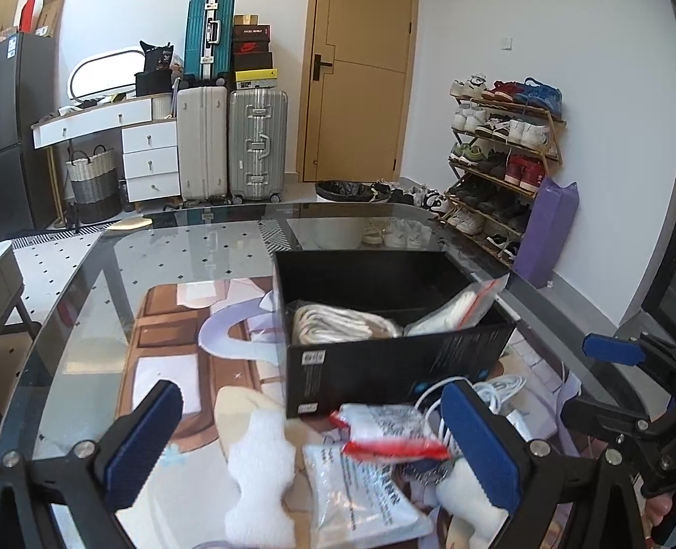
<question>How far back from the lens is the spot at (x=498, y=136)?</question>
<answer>133.3 centimeters.</answer>
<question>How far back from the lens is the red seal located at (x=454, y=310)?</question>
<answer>22.1 centimeters.</answer>
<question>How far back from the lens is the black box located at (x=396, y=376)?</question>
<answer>20.1 centimeters.</answer>
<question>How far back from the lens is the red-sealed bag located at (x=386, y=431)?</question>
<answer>15.6 centimeters.</answer>
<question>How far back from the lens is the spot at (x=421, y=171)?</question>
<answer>243.4 centimeters.</answer>
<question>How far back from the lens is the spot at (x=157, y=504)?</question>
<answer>12.4 centimeters.</answer>
